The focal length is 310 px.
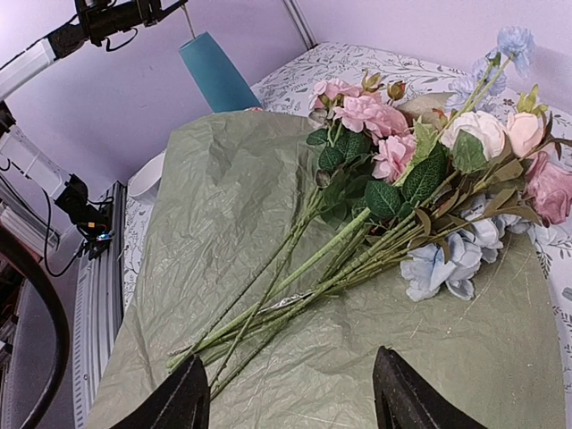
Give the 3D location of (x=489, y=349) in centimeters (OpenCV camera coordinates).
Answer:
(15.6, 10.5, 18.4)

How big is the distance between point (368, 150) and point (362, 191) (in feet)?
0.167

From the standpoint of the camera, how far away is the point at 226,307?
342 mm

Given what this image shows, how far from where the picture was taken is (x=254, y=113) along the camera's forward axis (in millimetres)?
491

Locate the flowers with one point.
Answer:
(402,170)

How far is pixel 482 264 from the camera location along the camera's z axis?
23.6 cm

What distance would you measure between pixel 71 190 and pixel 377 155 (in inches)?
24.38

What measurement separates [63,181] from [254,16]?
666 mm

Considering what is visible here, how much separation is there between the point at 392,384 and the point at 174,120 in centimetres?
88.6

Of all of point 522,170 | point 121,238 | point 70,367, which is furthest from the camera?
point 121,238

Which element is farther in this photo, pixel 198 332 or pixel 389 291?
pixel 198 332

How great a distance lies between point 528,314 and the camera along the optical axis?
0.612 feet

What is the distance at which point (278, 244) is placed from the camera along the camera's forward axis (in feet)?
1.205

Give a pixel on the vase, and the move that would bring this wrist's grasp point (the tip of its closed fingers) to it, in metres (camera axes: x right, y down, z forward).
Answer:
(214, 76), offset (-0.145, -0.323, 0.458)

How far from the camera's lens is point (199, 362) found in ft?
0.294

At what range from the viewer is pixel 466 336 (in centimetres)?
20.0

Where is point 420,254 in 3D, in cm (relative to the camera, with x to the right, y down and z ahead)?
(11.5, 3.5, 24.5)

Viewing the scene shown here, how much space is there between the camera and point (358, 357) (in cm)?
23.2

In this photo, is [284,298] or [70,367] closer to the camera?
[284,298]
